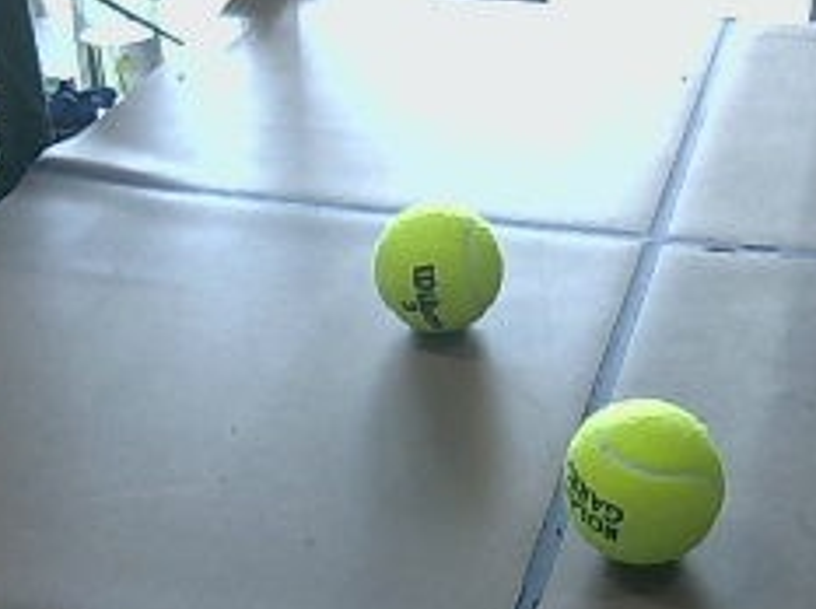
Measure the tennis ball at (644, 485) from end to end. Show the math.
Real span ≈ 6.7 cm
Opposite edges: (644, 400), (644, 561)
Apparent span = 561 - 400 = 161 px
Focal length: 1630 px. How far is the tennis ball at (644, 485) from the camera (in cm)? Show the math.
Distance from the camera = focal length * real span / apparent span = 1630 * 6.7 / 161 = 67.8 cm
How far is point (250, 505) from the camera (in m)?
0.747
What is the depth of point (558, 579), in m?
0.704
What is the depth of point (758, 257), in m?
0.944
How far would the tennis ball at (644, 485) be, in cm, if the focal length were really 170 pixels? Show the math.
Distance from the camera = focal length * real span / apparent span = 170 * 6.7 / 161 = 7.1 cm
